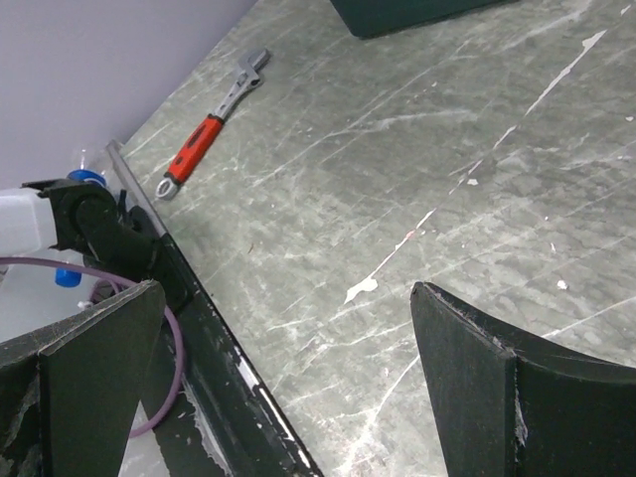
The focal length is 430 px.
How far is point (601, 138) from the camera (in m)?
0.33
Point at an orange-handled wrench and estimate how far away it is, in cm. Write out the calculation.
Position in the image: (189, 156)
Edges: (165, 198), (265, 49)
Size in pixels = √((265 − 165)² + (198 − 49)²) = 179 px
True size ≈ 24.9 cm
Depth = focal length × true size ÷ size in pixels = 430 × 24.9 ÷ 179 = 59.8 cm
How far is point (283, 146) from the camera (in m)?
0.51
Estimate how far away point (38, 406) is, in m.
0.08
